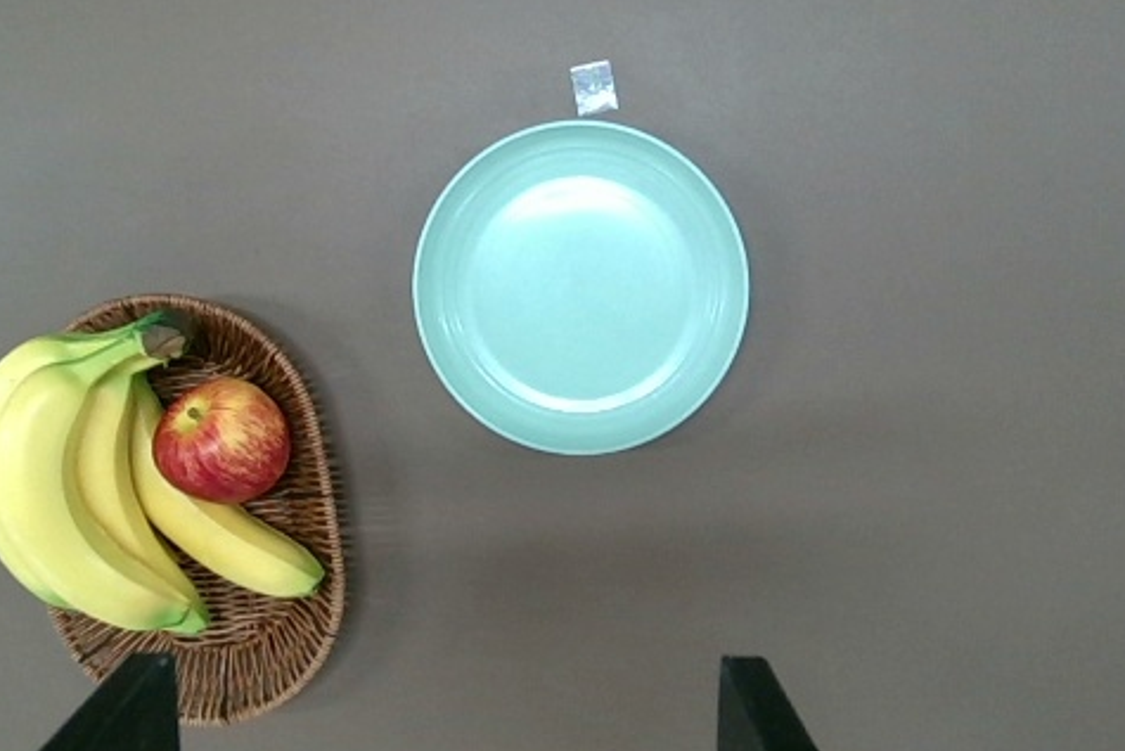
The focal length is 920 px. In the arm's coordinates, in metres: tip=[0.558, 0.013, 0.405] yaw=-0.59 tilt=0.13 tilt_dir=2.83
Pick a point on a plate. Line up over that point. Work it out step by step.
Plate: at (579, 268)
Where the gripper would land: (575, 347)
Error right in the picture ≈ 0.002 m
Error up in the picture ≈ 0.048 m
Picture right, in the arm's axes = (cos(yaw), sin(yaw)) = (cos(-0.59), sin(-0.59)) = (0.831, -0.556)
Picture up, in the arm's axes = (-sin(yaw), cos(yaw)) = (0.556, 0.831)
Move = error right * picture right + error up * picture up = 0.002 * (0.831, -0.556) + 0.048 * (0.556, 0.831) = (0.028, 0.039) m
Target = tip + move = (0.558, 0.013) + (0.028, 0.039) = (0.586, 0.052) m
Distance to move = sqrt(0.028^2 + 0.039^2) = 0.048 m
Lined up already (within 0.02 m)? 0.048 >= 0.02, so no
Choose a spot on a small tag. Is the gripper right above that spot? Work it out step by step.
Small tag: at (593, 86)
Where the gripper would land: (575, 347)
Error right in the picture ≈ 0.011 m
Error up in the picture ≈ 0.156 m
Picture right, in the arm's axes = (cos(yaw), sin(yaw)) = (cos(-0.59), sin(-0.59)) = (0.831, -0.556)
Picture up, in the arm's axes = (-sin(yaw), cos(yaw)) = (0.556, 0.831)
Move = error right * picture right + error up * picture up = 0.011 * (0.831, -0.556) + 0.156 * (0.556, 0.831) = (0.096, 0.124) m
Target = tip + move = (0.558, 0.013) + (0.096, 0.124) = (0.654, 0.137) m
Distance to move = sqrt(0.096^2 + 0.124^2) = 0.157 m
Lined up (within 0.02 m)? 0.157 >= 0.02, so no
